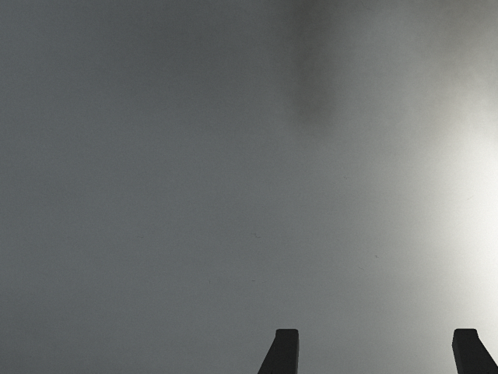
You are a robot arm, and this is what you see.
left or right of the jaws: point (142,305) left
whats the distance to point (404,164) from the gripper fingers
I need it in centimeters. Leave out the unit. 5
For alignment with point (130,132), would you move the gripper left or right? left
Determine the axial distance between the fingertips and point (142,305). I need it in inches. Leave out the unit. 2
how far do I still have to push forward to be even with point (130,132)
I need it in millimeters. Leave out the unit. 33
